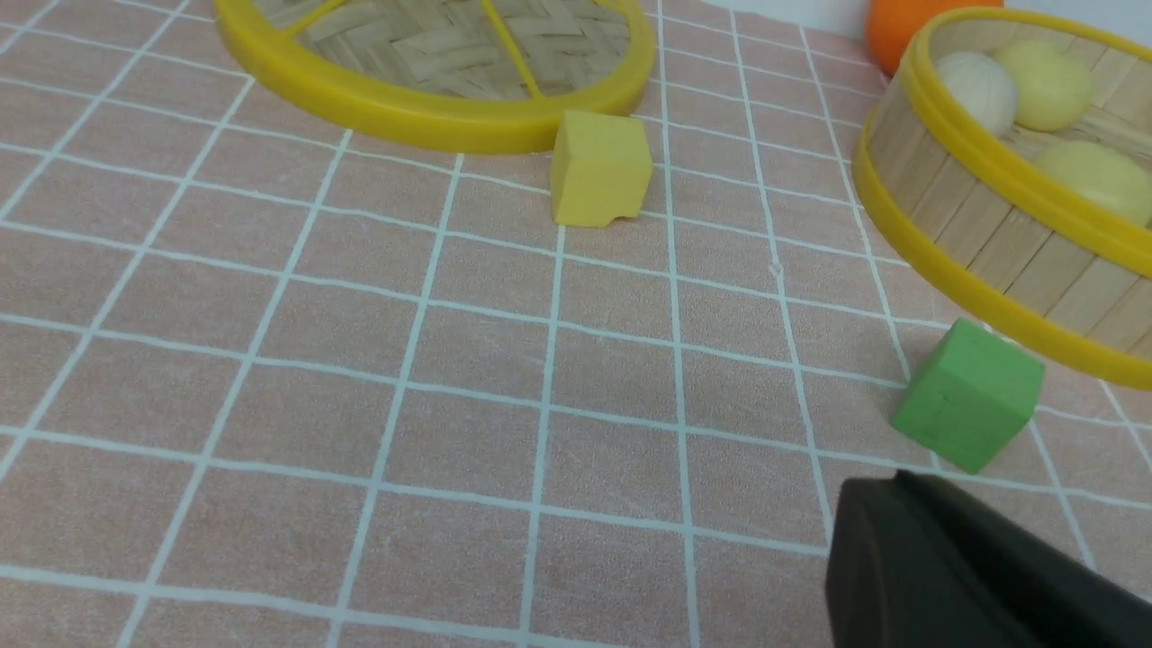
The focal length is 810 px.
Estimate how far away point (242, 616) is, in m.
0.217
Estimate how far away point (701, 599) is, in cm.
25.1
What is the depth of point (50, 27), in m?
0.376
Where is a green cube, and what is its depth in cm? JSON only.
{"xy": [968, 396], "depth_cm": 29.5}
